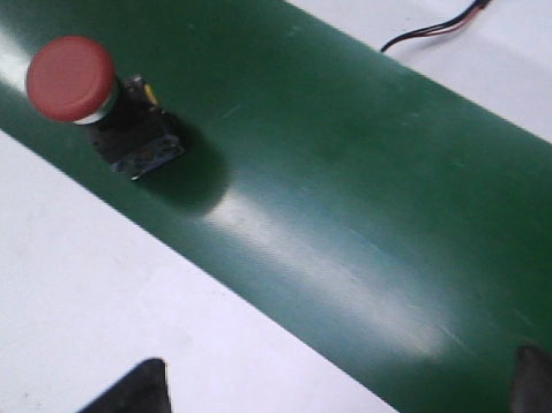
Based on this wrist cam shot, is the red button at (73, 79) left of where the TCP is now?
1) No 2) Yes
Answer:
2) Yes
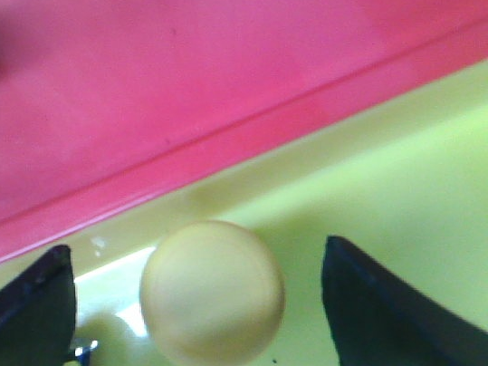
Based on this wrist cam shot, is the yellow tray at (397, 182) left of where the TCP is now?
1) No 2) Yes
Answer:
1) No
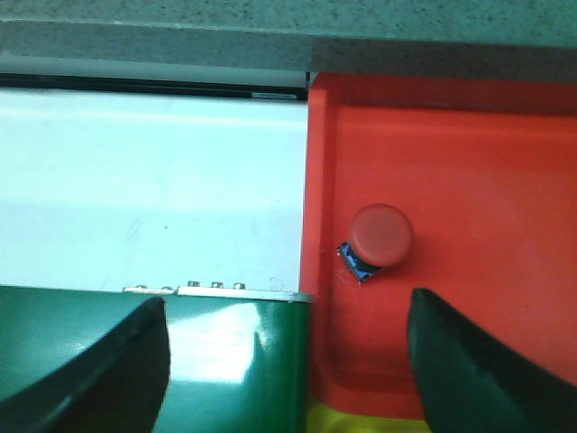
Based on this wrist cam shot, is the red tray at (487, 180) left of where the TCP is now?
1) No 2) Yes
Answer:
1) No
